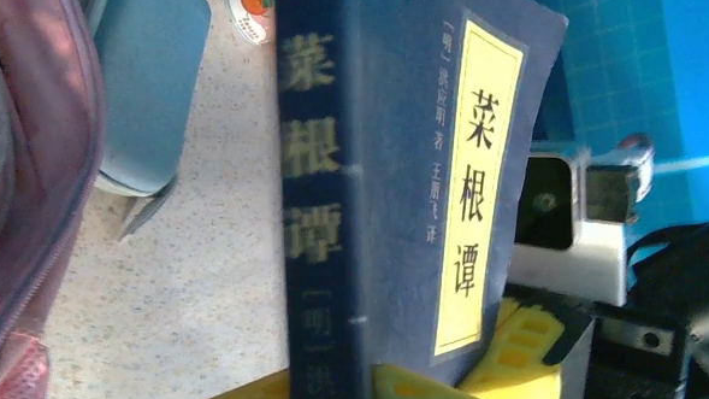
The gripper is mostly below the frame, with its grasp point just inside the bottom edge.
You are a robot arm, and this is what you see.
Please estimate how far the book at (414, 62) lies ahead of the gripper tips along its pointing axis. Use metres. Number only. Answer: 0.038
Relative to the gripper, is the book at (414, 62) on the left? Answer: no
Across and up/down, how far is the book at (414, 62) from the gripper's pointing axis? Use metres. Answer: right 0.015, up 0.057
